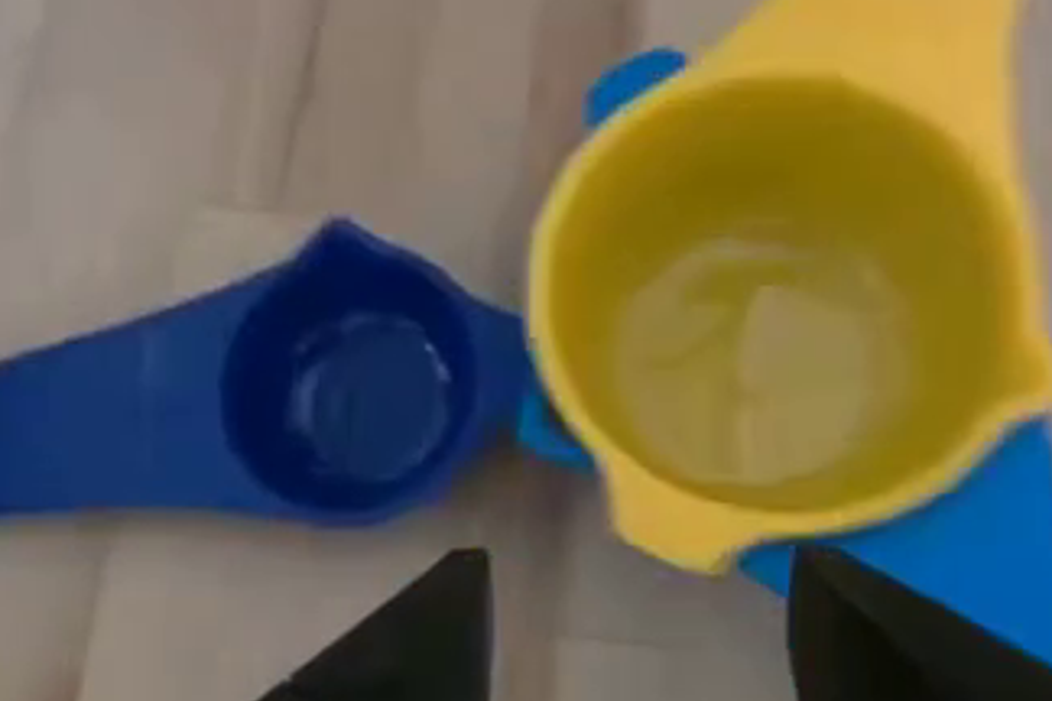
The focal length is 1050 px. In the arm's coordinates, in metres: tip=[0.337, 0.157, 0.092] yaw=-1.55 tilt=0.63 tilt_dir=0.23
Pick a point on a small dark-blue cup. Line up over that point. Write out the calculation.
Small dark-blue cup: pixel (342, 404)
Spot straight below the gripper: (664, 632)
Offset right in the image ≈ -0.061 m
Offset up in the image ≈ 0.043 m
Image right, in the arm's axes = (cos(yaw), sin(yaw)) = (cos(-1.55), sin(-1.55)) = (0.021, -1.000)
Image up, in the arm's axes = (-sin(yaw), cos(yaw)) = (1.000, 0.021)
Move = offset right × image right + offset up × image up = -0.061 × (0.021, -1.000) + 0.043 × (1.000, 0.021) = (0.042, 0.062) m
New position = tip + move = (0.337, 0.157) + (0.042, 0.062) = (0.379, 0.219) m
Distance to move = √(0.042² + 0.062²) = 0.075 m
Lined up before moving (within 0.02 m)? 0.075 ≥ 0.02, so no
